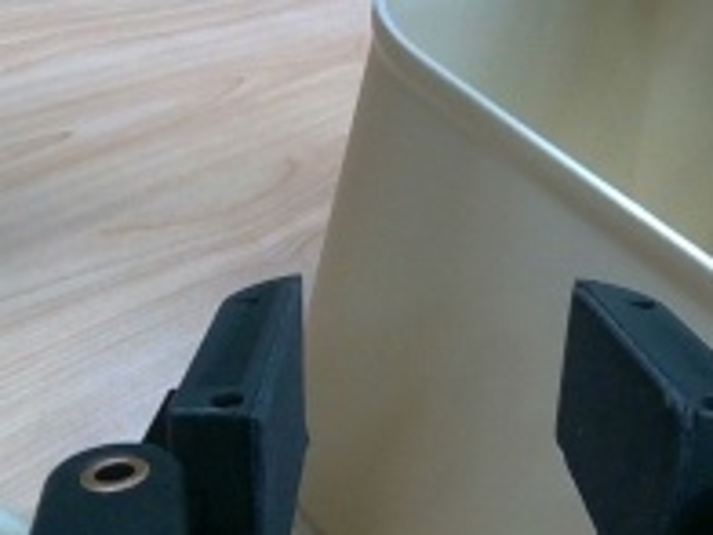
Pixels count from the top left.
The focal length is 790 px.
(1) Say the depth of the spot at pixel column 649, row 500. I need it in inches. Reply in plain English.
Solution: The distance from the camera to the spot at pixel column 649, row 500 is 3.1 inches.
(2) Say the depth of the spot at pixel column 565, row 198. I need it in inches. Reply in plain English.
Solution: The distance from the camera to the spot at pixel column 565, row 198 is 4.4 inches.
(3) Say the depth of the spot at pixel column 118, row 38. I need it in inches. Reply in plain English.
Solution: The distance from the camera to the spot at pixel column 118, row 38 is 15.5 inches.
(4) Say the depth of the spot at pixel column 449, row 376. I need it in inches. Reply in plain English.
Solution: The distance from the camera to the spot at pixel column 449, row 376 is 6.4 inches.
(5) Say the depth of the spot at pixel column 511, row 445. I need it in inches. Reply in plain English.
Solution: The distance from the camera to the spot at pixel column 511, row 445 is 6.3 inches.
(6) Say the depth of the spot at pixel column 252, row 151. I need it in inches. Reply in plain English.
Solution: The distance from the camera to the spot at pixel column 252, row 151 is 14.0 inches.
